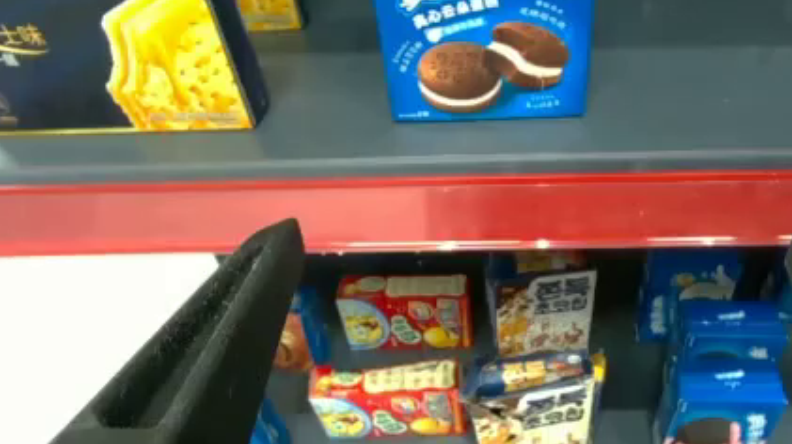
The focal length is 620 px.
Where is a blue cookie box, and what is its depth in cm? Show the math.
Location: (480, 25)
Endpoints: (379, 27), (591, 27)
Size in the image = 591 - 379 = 212 px
Physical size: about 10.1 cm
Depth = focal length * physical size / size in the image = 620 * 10.1 / 212 = 29.5 cm
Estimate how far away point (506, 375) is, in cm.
52.5
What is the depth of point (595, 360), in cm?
51.5
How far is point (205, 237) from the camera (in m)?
0.321
